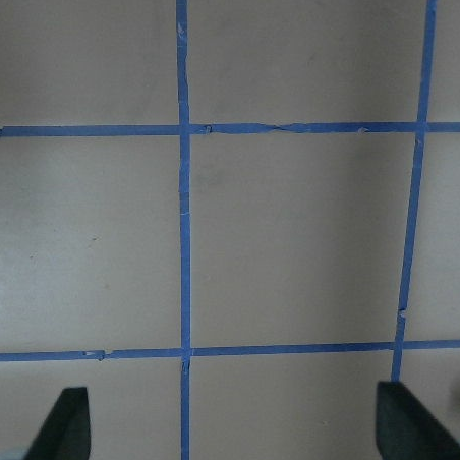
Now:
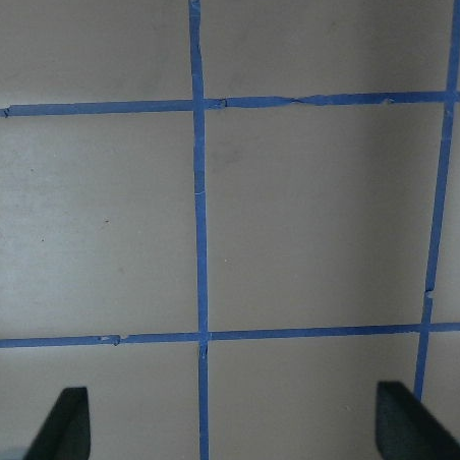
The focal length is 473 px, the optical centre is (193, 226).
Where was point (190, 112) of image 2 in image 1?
[177, 136]
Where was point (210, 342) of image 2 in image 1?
[192, 358]
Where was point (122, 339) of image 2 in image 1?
[107, 354]
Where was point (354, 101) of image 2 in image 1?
[331, 129]
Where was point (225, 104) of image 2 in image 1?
[210, 130]
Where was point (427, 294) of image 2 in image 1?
[401, 313]
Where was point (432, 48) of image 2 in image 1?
[403, 82]
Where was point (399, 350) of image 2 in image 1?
[374, 367]
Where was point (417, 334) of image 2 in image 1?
[391, 351]
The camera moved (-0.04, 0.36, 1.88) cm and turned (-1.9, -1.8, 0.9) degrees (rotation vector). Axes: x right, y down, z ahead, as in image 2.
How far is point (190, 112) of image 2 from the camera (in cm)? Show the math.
In image 1: (177, 136)
Lens distortion: small
Corrected for the turn = (177, 136) rotated by (1.9, 1.8, -0.9) degrees = (190, 120)
Parallax in y = 120 - 112 = 8 px, too small to triangulate
Depth by eye ~ 44.1 cm
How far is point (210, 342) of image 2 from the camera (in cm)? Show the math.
In image 1: (192, 358)
Lens distortion: small
Corrected for the turn = (192, 358) rotated by (1.9, 1.8, -0.9) degrees = (209, 341)
Parallax in x = 209 - 210 = -1 px, too small to triangulate
Depth by eye ~ 50.6 cm
